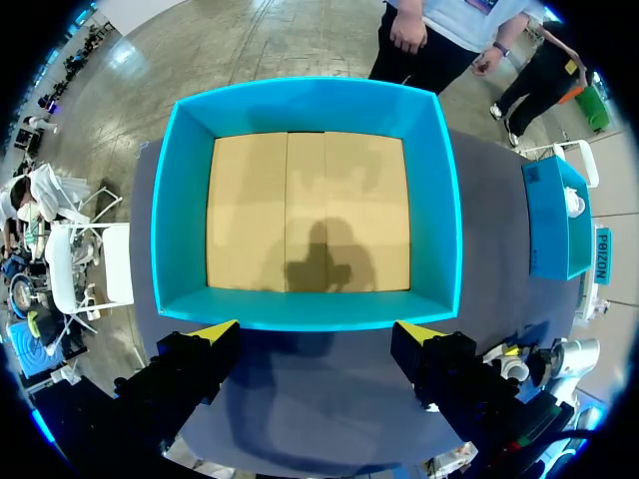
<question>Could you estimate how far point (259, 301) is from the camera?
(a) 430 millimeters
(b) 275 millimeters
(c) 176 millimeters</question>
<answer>b</answer>
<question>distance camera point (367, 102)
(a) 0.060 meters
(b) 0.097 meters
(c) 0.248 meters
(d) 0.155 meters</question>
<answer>c</answer>
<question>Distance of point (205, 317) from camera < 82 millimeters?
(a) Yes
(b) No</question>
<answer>b</answer>
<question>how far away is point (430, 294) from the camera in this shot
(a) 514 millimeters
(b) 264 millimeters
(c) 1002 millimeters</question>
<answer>b</answer>
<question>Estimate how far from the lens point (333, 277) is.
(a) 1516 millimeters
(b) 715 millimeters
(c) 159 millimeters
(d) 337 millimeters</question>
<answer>d</answer>
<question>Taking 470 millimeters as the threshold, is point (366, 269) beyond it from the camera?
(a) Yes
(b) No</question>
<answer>b</answer>
